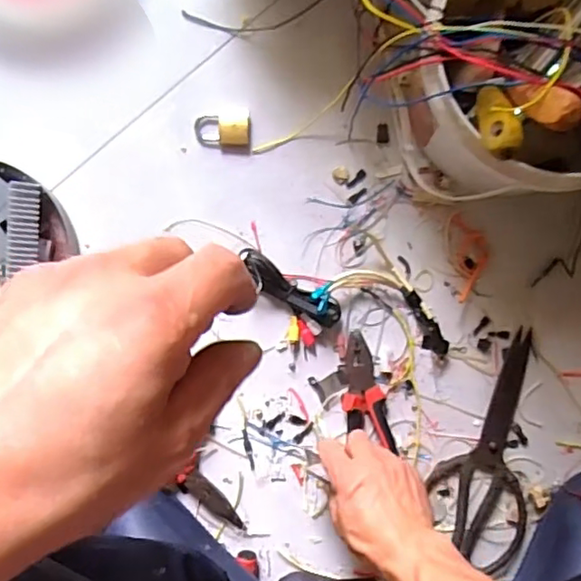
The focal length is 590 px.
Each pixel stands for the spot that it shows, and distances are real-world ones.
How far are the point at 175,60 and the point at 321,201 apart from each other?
223mm

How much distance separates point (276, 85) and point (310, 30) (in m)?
0.069

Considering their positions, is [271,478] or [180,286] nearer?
[180,286]

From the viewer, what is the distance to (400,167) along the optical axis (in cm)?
64.0

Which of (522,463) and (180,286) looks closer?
(180,286)

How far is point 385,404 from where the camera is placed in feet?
2.074

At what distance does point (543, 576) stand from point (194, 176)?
54.2cm

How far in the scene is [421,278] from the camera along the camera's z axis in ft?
2.106

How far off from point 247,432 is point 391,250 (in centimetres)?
24.9

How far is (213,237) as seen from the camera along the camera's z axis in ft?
2.074

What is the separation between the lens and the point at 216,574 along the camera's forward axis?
0.522 meters

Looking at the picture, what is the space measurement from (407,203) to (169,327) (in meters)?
0.500

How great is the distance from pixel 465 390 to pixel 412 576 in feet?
0.820

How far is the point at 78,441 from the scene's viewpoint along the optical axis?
0.532ft

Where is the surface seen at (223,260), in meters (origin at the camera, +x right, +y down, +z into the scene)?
(-0.024, -0.011, 0.213)

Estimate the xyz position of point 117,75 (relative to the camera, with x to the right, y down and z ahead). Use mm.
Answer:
(-190, -235, 650)

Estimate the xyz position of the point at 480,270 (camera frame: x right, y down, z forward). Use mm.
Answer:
(204, -22, 638)

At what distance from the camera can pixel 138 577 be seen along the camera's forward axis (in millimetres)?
454

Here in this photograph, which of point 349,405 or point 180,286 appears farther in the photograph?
point 349,405

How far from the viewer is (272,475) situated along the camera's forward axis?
63.6cm

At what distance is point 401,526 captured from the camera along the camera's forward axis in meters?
0.494
